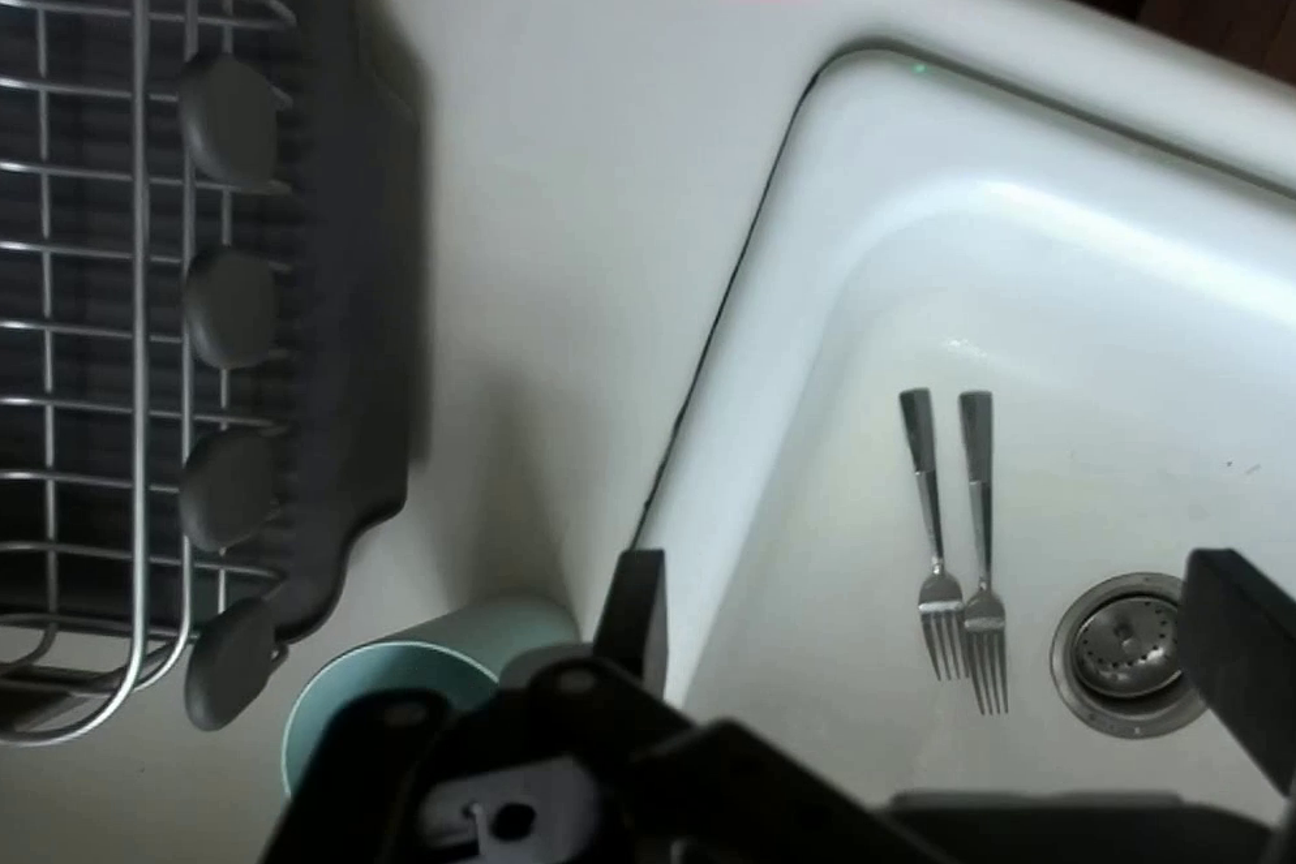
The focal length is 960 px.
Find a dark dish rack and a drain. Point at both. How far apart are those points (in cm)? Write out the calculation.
Dark dish rack: pixel (69, 213), depth ≈ 39.0 cm
Drain: pixel (1124, 688), depth ≈ 64.0 cm
Offset across the image ≈ 58.5 cm
Depth offset = 64.0 - 39.0 = 25.0 cm
Total distance = √(offset across the image² + depth offset²) = √(58.5² + 25.0²) = 63.6 cm
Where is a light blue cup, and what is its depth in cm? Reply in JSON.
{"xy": [446, 656], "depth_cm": 32.6}
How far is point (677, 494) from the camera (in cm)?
41.7
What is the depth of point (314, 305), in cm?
39.2
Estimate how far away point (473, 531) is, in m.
0.436
